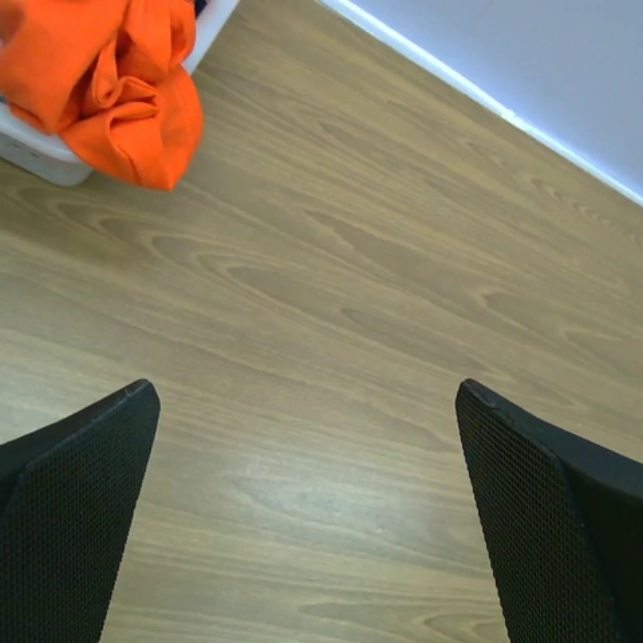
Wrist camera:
Question: to line up with the orange cloth at (x=89, y=70), should the gripper go left or right?
Answer: Left.

Question: If the gripper were moved 60 mm forward, would its fingertips stop short of the orange cloth at (x=89, y=70)?
Answer: Yes.

